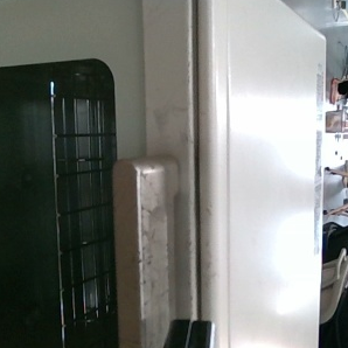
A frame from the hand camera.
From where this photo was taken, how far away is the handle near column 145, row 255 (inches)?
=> 6.5
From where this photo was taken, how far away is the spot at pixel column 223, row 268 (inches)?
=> 7.2
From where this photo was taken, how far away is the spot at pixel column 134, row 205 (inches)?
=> 6.3
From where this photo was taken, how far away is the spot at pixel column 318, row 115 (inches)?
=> 12.5
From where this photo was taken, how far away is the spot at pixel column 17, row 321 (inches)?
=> 10.3
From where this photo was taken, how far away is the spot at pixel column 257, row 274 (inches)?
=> 8.7
